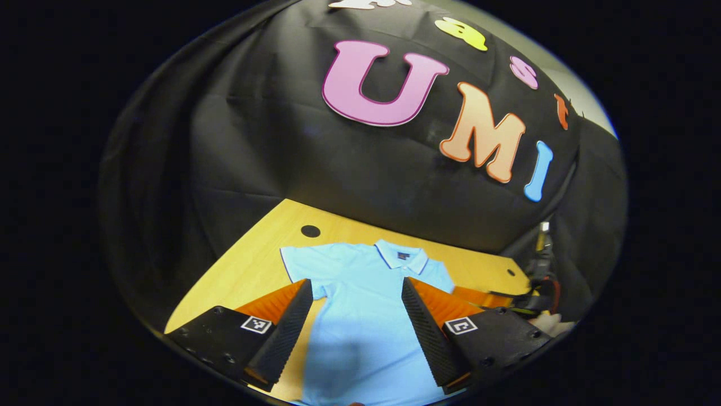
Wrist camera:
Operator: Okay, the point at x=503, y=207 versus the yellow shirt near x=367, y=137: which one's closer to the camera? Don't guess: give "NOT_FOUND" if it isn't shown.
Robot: NOT_FOUND
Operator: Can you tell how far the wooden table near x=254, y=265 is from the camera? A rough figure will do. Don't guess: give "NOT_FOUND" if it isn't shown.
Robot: Estimated at 29 cm.
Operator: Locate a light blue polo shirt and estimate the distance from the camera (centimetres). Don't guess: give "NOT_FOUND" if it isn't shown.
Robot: x=360, y=282, 34 cm
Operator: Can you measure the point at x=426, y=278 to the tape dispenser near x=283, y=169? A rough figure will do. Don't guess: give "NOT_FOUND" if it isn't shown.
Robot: NOT_FOUND
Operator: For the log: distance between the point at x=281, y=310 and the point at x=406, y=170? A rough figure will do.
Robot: Estimated: 48 cm.
